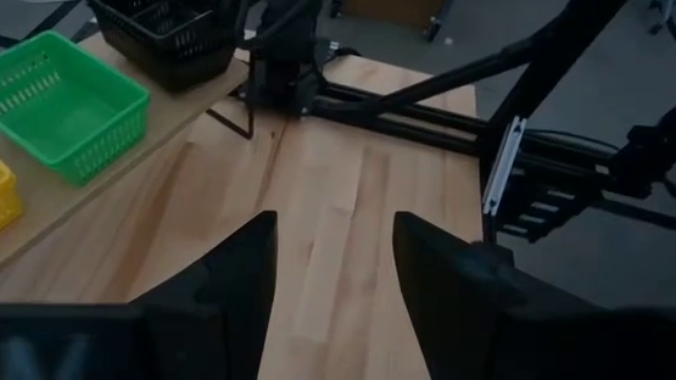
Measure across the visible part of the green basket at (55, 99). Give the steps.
True span ≈ 15.5 cm
Edge pixels: (0, 54), (125, 151)
Apparent span = sqrt((125 - 0)^2 + (151 - 54)^2) = 158 px
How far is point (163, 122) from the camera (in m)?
0.446
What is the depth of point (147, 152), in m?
0.425
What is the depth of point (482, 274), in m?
0.070
